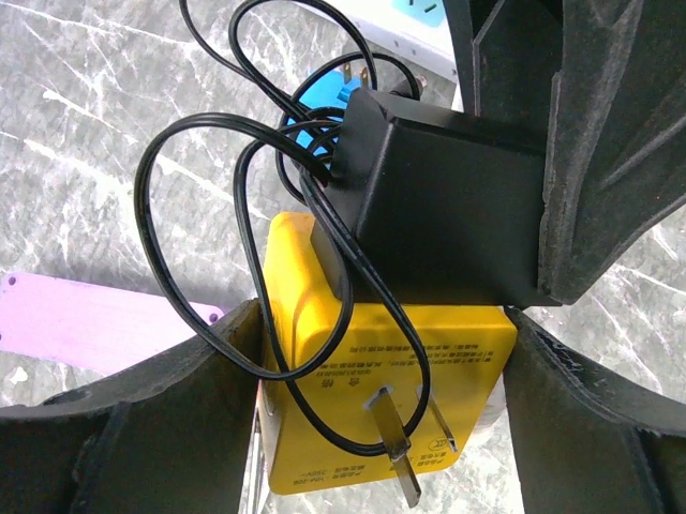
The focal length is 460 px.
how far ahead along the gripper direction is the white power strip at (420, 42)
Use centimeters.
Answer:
18.7 centimeters
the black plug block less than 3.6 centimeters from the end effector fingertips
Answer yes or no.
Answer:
no
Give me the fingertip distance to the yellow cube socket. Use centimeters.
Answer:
3.8 centimeters
